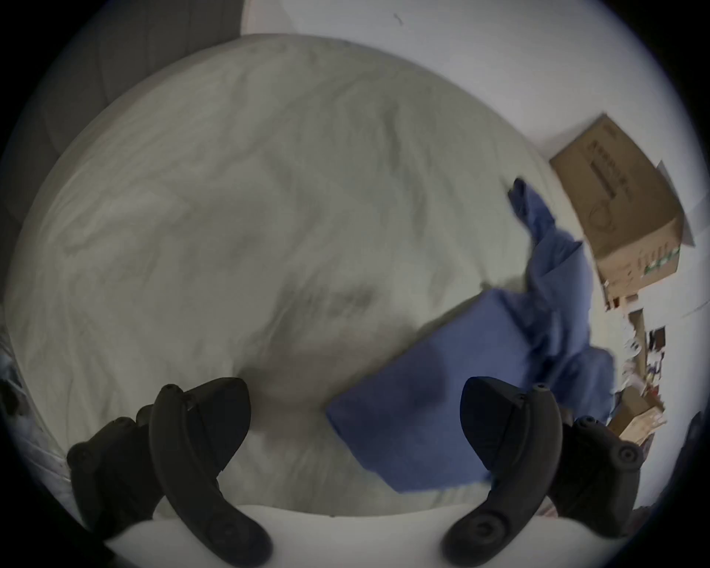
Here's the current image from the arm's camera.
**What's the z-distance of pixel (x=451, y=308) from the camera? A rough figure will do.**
13cm.

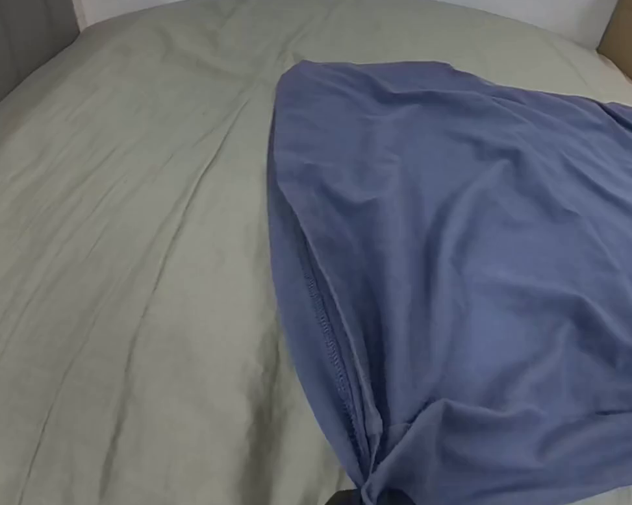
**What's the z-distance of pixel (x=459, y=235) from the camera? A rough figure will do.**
23cm.

